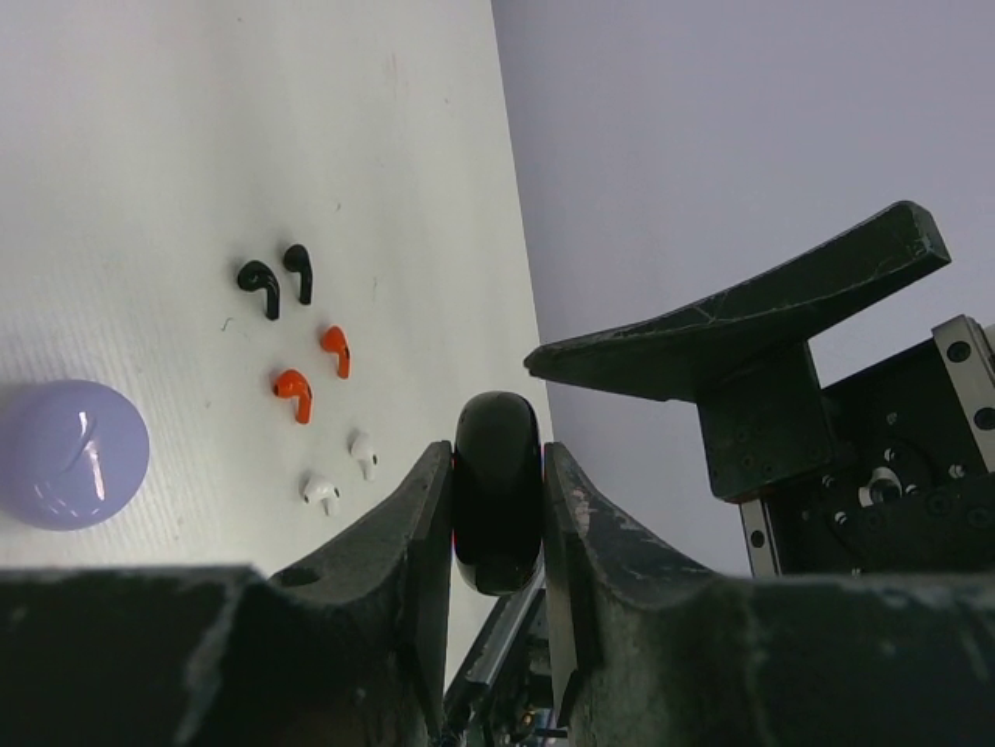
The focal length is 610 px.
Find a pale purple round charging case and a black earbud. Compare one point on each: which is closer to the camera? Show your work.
Pale purple round charging case: at (73, 439), depth ≈ 19.0 cm
Black earbud: at (257, 276), depth ≈ 29.1 cm
Compare the depths: 19.0 < 29.1
Answer: pale purple round charging case
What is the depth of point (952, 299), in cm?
66.6
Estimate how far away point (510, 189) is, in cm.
70.4
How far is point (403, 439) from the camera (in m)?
0.429
